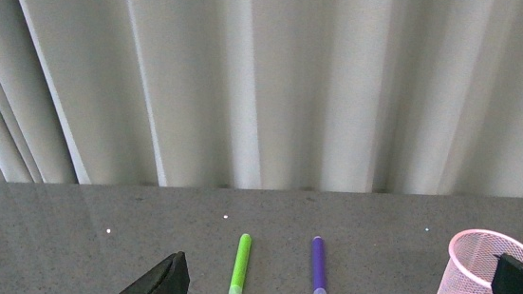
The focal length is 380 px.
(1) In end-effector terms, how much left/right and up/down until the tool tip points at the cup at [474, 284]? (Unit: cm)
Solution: 15.6 cm to the right / 19.0 cm down
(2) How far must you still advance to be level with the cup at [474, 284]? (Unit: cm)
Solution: approximately 18.9 cm
